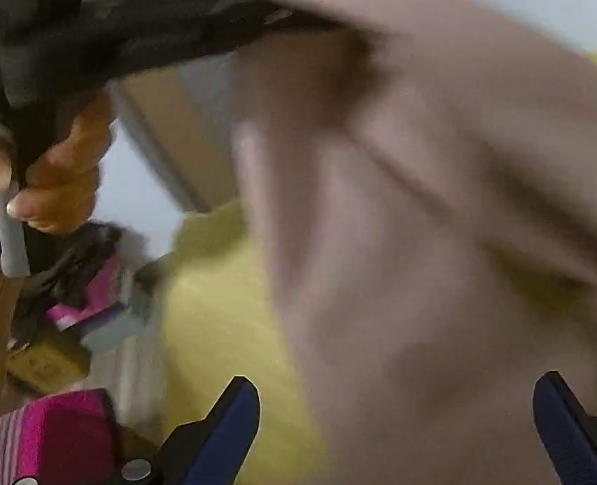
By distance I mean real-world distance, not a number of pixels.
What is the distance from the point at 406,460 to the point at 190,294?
0.634 ft

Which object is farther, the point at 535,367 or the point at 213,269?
the point at 213,269

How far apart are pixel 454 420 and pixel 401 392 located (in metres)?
0.028

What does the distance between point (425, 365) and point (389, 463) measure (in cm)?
4.8

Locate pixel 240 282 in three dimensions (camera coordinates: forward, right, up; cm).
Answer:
(28.9, -3.9, -2.6)

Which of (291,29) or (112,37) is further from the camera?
(291,29)

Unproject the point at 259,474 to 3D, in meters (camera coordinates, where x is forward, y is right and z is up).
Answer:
(0.201, -0.025, -0.117)

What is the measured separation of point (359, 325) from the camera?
20.7cm

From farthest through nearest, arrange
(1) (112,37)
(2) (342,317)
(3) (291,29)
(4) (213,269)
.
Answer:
(4) (213,269) > (2) (342,317) > (3) (291,29) > (1) (112,37)

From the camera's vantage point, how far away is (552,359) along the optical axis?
0.160 meters

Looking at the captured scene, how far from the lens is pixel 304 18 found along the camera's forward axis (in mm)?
169

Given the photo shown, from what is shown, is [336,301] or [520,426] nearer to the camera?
[520,426]

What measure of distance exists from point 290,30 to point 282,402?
18.1 cm

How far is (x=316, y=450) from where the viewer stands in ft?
0.637

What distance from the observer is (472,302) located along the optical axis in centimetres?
18.9

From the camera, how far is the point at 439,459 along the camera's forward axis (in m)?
0.157

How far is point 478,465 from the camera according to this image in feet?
0.484

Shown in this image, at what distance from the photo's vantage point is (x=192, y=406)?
24.2 cm

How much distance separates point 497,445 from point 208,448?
12.5 centimetres

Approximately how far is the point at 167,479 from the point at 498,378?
0.148 m

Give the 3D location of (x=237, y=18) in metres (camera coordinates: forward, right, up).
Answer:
(0.153, -0.028, 0.087)

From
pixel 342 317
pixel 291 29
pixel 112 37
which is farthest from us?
pixel 342 317

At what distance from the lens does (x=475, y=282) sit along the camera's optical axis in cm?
19.4
